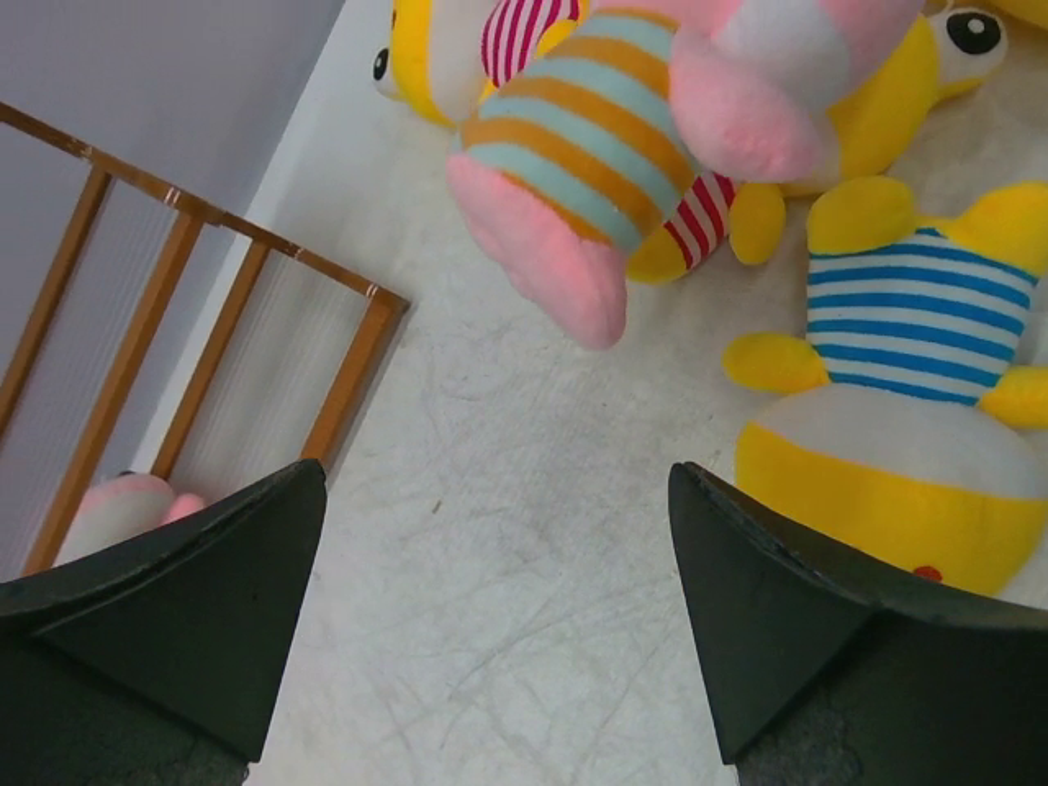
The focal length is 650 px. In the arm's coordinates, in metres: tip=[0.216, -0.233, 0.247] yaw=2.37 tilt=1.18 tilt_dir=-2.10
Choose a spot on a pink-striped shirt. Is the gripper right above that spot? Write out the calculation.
Pink-striped shirt: pixel (514, 28)
Where the gripper would land: (734, 520)
Offset right in the picture ~ -0.096 m
Offset up in the picture ~ 0.295 m
Picture right, in the arm's axes = (cos(yaw), sin(yaw)) = (cos(2.37), sin(2.37)) = (-0.717, 0.697)
Picture up, in the arm's axes = (-sin(yaw), cos(yaw)) = (-0.697, -0.717)
Move = offset right * picture right + offset up * picture up = -0.096 * (-0.717, 0.697) + 0.295 * (-0.697, -0.717) = (-0.137, -0.278) m
Goal = tip + move = (0.216, -0.233) + (-0.137, -0.278) = (0.079, -0.511) m
Distance to move = sqrt((-0.137)**2 + (-0.278)**2) = 0.310 m
Lined up (within 0.02 m)? 0.310 >= 0.02, so no
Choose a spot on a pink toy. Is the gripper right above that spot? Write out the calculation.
Pink toy: pixel (577, 159)
Where the gripper would land: (734, 520)
Offset right in the picture ~ 0.008 m, ignoring height (the point only appears left of the landing spot because of the viewpoint)
Offset up in the picture ~ 0.095 m
Picture right, in the arm's axes = (cos(yaw), sin(yaw)) = (cos(2.37), sin(2.37)) = (-0.717, 0.697)
Picture up, in the arm's axes = (-sin(yaw), cos(yaw)) = (-0.697, -0.717)
Move = offset right * picture right + offset up * picture up = 0.008 * (-0.717, 0.697) + 0.095 * (-0.697, -0.717) = (-0.072, -0.063) m
Goal = tip + move = (0.216, -0.233) + (-0.072, -0.063) = (0.144, -0.296) m
Distance to move = sqrt((-0.072)**2 + (-0.063)**2) = 0.096 m
Lined up (within 0.02 m)? 0.096 >= 0.02, so no
